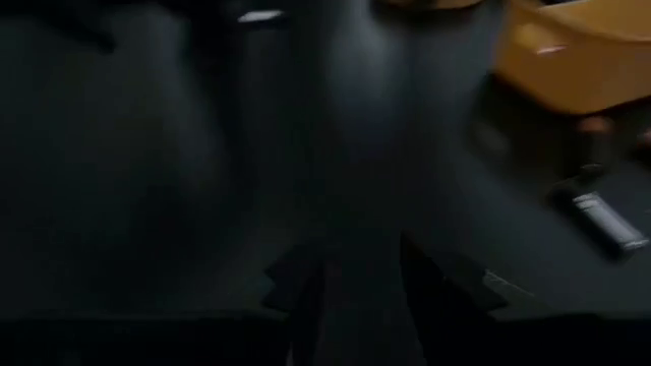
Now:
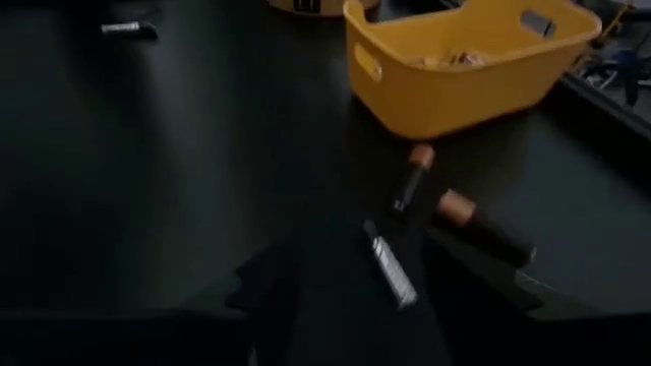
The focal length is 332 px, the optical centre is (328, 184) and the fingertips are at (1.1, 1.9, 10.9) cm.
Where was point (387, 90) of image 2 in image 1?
[560, 67]
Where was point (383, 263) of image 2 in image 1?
[598, 214]
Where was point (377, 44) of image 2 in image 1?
[569, 22]
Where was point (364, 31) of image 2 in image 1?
[545, 11]
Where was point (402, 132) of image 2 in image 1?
[565, 107]
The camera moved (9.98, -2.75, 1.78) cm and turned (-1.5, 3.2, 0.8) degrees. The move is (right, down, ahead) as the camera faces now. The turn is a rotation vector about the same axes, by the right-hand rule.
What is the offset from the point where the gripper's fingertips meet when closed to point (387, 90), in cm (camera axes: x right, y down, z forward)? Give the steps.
In image 1: (560, 67)
Lens distortion: small
With the camera's turn undone = (560, 67) rotated by (1.5, -3.2, -0.8) degrees = (534, 59)
Shift in x = 534 - 387 = 147 px
Pixels from centre = 534 - 328 = 206 px
Depth = (focal length * move right - pixels from centre * move ahead) / shift = (332 * 9.98 - 206 * 1.78) / 147 = (3313.36 - 366.68) / 147 = 2946.68 / 147 = 20.0 cm
Right of the camera = (x - centre x) * depth / focal length = (387 - 328) * 20.0 / 332 = 3.6 cm
Down from the camera = (y - centre y) * depth / focal length = (90 - 184) * 20.0 / 332 = -5.7 cm
From the fingertips = (right, down, depth) - fingertips = (3.6, -5.7, 20.0) - (1.1, 1.9, 10.9) = (2.5, -7.6, 9.1) cm
Between the fingers? no
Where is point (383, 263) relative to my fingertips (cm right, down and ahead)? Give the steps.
In image 1: (598, 214)
Lens distortion: small
With the camera's turn undone = (598, 214) rotated by (1.5, -3.2, -0.8) degrees = (568, 201)
Shift in x = 568 - 383 = 185 px
Pixels from centre = 568 - 328 = 240 px
Depth = (focal length * move right - pixels from centre * move ahead) / shift = (332 * 9.98 - 240 * 1.78) / 185 = (3313.36 - 427.2) / 185 = 2886.16 / 185 = 15.6 cm
Right of the camera = (x - centre x) * depth / focal length = (383 - 328) * 15.6 / 332 = 2.6 cm
Down from the camera = (y - centre y) * depth / focal length = (263 - 184) * 15.6 / 332 = 3.7 cm
From the fingertips = (right, down, depth) - fingertips = (2.6, 3.7, 15.6) - (1.1, 1.9, 10.9) = (1.5, 1.8, 4.7) cm
Between the fingers? no
